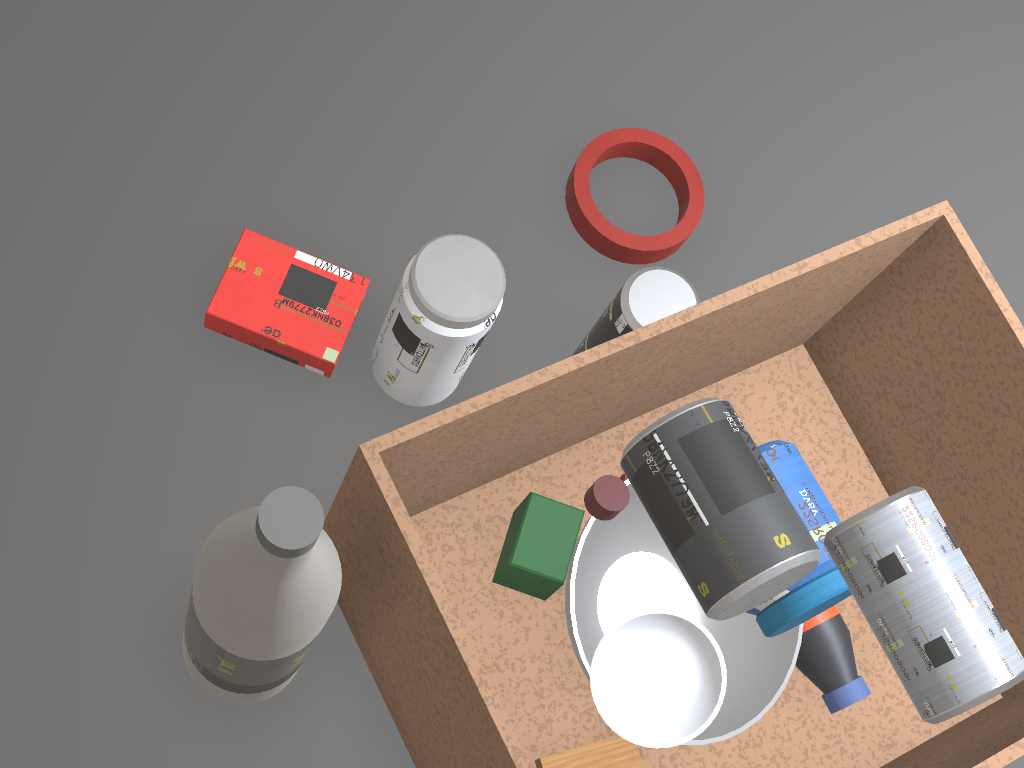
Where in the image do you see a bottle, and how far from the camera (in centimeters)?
(260, 597), 78.5 centimeters

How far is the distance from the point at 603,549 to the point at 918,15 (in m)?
0.559

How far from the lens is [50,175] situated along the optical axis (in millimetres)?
1077

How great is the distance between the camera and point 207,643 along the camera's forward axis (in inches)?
34.02

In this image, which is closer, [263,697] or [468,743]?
[468,743]

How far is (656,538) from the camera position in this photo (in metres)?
1.054

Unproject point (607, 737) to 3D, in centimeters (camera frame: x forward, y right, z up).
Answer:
(102.8, 6.2, -22.9)

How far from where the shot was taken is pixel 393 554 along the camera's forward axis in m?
0.849

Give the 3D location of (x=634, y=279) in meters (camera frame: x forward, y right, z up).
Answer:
(0.999, 0.077, 0.066)

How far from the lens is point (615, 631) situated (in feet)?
3.119

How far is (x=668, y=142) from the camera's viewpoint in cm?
117.1

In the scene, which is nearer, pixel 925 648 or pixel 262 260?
pixel 925 648

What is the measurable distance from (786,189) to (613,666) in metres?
0.432

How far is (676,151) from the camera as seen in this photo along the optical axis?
116.9 cm

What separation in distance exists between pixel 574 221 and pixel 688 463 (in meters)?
0.315

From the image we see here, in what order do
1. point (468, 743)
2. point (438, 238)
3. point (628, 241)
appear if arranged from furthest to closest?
point (628, 241), point (438, 238), point (468, 743)

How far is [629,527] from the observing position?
1040mm

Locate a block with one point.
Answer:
(538, 546)

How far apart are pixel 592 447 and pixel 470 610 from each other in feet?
0.478
